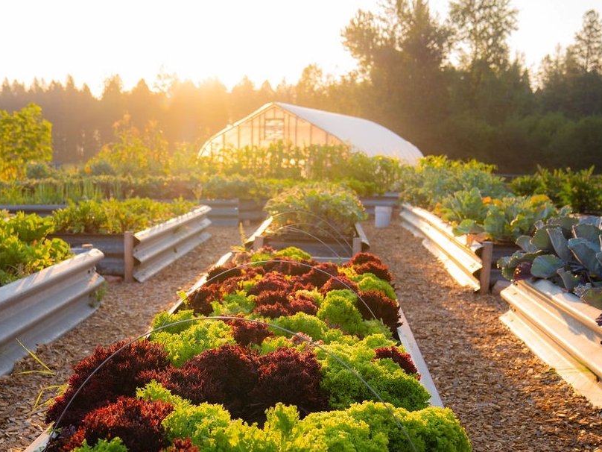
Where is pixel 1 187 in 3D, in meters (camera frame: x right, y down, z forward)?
(-5.27, -0.68, 10.21)

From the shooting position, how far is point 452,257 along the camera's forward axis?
7.12 m

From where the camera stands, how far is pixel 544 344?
13.9 ft

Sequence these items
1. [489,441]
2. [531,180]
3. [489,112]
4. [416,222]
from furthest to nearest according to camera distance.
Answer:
[489,112] > [531,180] > [416,222] > [489,441]

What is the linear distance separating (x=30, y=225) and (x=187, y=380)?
123 inches

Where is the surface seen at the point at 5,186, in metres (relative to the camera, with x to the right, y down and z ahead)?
(-5.25, -0.71, 10.29)

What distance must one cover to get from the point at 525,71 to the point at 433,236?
128 feet

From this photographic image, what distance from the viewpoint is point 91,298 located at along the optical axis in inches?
200

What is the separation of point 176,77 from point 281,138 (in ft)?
142

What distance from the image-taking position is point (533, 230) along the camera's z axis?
21.1ft

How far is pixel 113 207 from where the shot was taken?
22.3ft

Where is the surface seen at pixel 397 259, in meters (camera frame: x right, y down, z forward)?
(1.34, 0.46, 8.03)

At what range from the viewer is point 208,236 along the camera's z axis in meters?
9.49

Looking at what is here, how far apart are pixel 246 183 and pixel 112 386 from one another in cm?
961

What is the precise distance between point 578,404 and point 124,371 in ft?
8.49

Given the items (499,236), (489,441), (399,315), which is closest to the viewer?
(489,441)

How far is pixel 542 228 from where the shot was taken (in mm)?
4850

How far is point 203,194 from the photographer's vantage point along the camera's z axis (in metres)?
11.8

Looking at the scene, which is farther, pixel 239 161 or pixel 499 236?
pixel 239 161

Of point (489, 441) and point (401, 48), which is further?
point (401, 48)

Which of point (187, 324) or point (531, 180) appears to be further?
point (531, 180)

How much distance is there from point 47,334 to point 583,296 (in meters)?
3.66

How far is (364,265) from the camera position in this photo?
4.62m
